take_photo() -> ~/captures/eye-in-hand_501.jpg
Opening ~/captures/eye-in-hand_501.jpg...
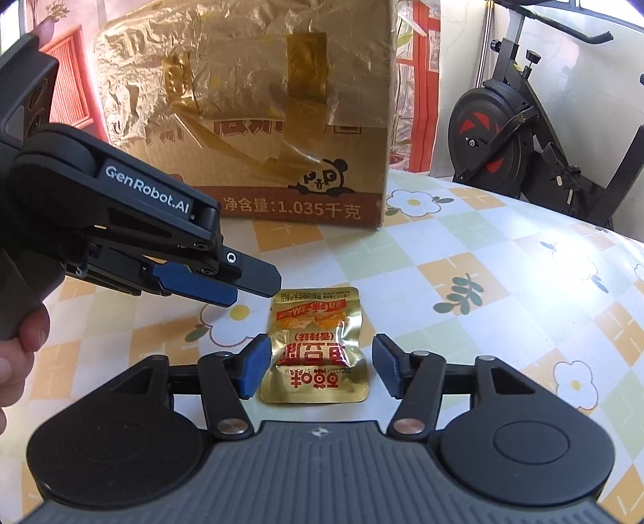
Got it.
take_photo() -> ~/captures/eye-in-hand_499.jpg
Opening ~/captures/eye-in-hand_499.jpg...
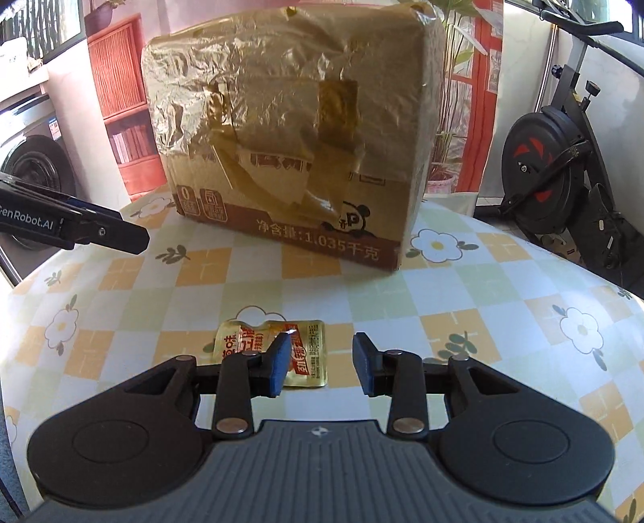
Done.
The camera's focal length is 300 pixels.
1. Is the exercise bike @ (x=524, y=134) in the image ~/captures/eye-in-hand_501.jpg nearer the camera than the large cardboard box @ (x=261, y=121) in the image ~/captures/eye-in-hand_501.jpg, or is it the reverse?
Pretty sure it's the large cardboard box.
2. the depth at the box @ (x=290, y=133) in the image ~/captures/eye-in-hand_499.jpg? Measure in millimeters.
It's roughly 221 millimetres from the lens.
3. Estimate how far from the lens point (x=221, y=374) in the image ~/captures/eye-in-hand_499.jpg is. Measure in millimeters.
Around 78 millimetres.
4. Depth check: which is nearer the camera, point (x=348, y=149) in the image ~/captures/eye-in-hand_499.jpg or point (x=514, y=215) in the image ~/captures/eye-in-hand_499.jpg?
Point (x=348, y=149) in the image ~/captures/eye-in-hand_499.jpg, it seems.
